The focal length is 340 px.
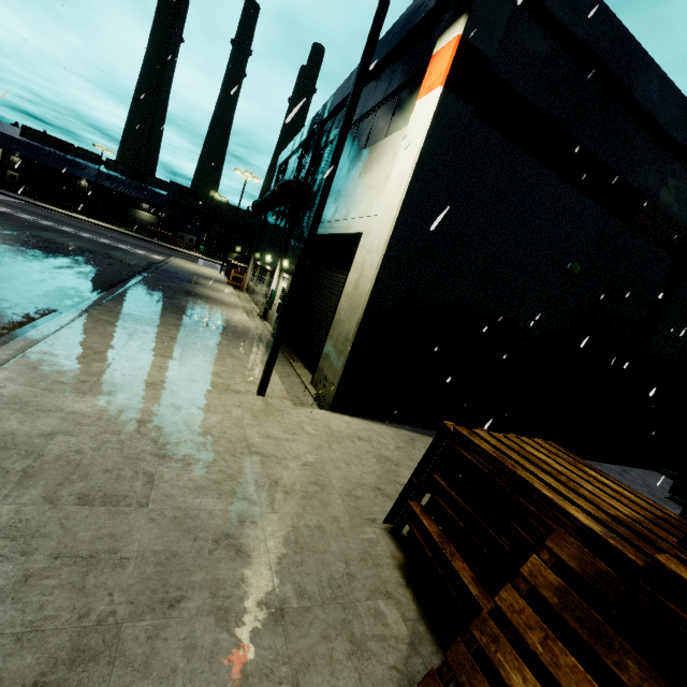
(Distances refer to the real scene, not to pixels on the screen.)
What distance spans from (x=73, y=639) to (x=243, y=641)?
46.9 inches

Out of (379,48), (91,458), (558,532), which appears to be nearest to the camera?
(558,532)

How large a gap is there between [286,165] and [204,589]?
25.9 meters

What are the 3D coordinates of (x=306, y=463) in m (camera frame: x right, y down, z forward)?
(-0.61, 1.98, 5.70)

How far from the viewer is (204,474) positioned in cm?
456

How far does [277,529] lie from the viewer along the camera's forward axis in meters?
4.06

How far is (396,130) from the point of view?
9.38m

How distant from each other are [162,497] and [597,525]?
14.0 ft

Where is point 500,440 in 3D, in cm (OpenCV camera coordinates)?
(188, 116, 412)

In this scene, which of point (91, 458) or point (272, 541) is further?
point (91, 458)

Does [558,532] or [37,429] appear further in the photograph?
[37,429]

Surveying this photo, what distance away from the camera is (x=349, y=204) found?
1093 cm

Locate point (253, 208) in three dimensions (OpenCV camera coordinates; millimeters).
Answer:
(-6719, -10099, 25750)

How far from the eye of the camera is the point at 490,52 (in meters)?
7.27

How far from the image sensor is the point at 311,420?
24.4ft

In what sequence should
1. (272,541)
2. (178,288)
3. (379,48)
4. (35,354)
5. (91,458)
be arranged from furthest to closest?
(178,288)
(379,48)
(35,354)
(91,458)
(272,541)

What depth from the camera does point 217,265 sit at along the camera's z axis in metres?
49.3

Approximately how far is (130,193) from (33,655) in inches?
2770

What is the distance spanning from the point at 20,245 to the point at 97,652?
20726 mm

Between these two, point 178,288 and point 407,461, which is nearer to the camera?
point 407,461

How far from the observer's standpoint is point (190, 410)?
20.0 feet

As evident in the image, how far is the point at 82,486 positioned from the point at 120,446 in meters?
0.87

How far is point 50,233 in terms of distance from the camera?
23734mm
